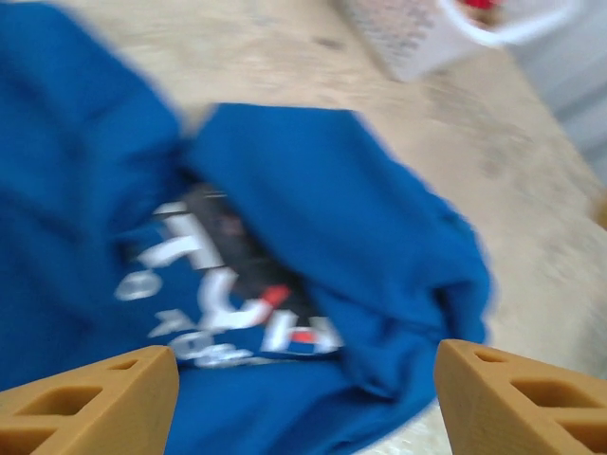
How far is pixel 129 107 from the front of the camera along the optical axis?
0.217 meters

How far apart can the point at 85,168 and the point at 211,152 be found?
0.067m

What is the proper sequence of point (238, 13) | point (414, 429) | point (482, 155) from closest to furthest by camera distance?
point (414, 429), point (238, 13), point (482, 155)

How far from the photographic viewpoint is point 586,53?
1.711ft

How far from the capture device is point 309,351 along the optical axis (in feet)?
0.633

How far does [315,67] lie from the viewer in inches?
13.86

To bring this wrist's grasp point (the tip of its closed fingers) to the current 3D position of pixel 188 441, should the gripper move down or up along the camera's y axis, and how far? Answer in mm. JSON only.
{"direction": "down", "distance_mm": 63}

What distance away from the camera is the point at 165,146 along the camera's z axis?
0.733 feet

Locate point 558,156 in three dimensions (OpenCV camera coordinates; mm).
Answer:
(344, -91, 486)

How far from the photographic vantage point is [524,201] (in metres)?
0.419

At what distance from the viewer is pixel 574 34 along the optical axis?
52.4cm

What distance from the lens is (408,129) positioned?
37.8 centimetres

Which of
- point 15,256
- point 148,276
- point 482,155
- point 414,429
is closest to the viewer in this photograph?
point 148,276

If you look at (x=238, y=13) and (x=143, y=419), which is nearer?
(x=143, y=419)

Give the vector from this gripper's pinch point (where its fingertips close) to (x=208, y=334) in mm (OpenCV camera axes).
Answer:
(-43, 16, 75)

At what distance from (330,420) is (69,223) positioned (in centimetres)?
16.8

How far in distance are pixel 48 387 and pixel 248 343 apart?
0.114 meters

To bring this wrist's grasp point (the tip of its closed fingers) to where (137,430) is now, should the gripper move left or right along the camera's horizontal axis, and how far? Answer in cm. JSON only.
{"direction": "left", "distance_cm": 3.4}

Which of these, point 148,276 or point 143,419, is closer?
point 143,419

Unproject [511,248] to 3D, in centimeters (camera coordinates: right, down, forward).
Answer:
(22.0, 2.5, 38.0)

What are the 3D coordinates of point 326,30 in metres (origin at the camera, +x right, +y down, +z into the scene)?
(0.028, -0.200, 0.378)

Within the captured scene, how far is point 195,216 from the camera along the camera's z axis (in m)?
0.189

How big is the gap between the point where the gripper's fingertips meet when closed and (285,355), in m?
0.102

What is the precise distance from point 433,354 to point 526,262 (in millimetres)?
248

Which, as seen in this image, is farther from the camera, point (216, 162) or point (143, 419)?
point (216, 162)

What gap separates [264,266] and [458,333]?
122 millimetres

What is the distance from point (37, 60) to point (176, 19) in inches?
5.28
